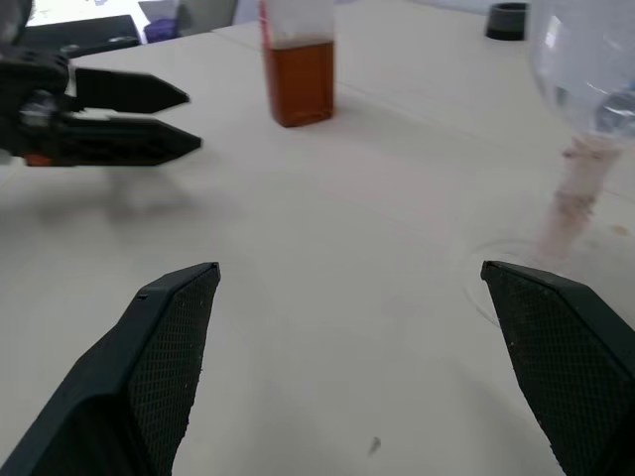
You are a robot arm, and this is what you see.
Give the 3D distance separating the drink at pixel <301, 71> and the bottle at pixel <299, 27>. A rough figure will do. About 3 cm
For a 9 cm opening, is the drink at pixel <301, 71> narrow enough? Yes
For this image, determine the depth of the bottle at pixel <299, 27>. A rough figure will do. About 31 cm
